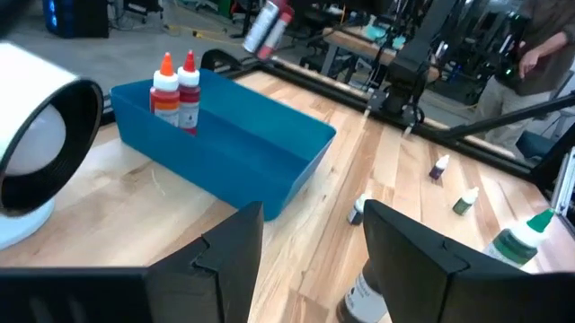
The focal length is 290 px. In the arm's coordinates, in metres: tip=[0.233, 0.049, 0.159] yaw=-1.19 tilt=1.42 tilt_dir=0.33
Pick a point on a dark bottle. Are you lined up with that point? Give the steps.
Dark bottle: at (362, 309)
Going straight down, the gripper lands: below the image
Offset right in the image ~ 0.090 m
Offset up in the image ~ 0.062 m
Image right, in the arm's axes = (cos(yaw), sin(yaw)) = (cos(-1.19), sin(-1.19)) = (0.372, -0.928)
Image up, in the arm's axes = (-sin(yaw), cos(yaw)) = (0.928, 0.372)
Move = offset right * image right + offset up * image up = 0.090 * (0.372, -0.928) + 0.062 * (0.928, 0.372) = (0.091, -0.060) m
Target = tip + move = (0.233, 0.049) + (0.091, -0.060) = (0.324, -0.011) m
Distance to move = sqrt(0.091**2 + (-0.060)**2) = 0.109 m
Lined up (within 0.02 m)? 0.109 >= 0.02, so no
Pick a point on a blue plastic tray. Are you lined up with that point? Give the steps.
Blue plastic tray: at (258, 135)
Going straight down, the gripper lands: below the image
Offset right in the image ~ -0.024 m
Offset up in the image ~ 0.364 m
Image right, in the arm's axes = (cos(yaw), sin(yaw)) = (cos(-1.19), sin(-1.19)) = (0.372, -0.928)
Image up, in the arm's axes = (-sin(yaw), cos(yaw)) = (0.928, 0.372)
Move = offset right * image right + offset up * image up = -0.024 * (0.372, -0.928) + 0.364 * (0.928, 0.372) = (0.329, 0.158) m
Target = tip + move = (0.233, 0.049) + (0.329, 0.158) = (0.562, 0.207) m
Distance to move = sqrt(0.329**2 + 0.158**2) = 0.365 m
Lined up (within 0.02 m)? 0.365 >= 0.02, so no
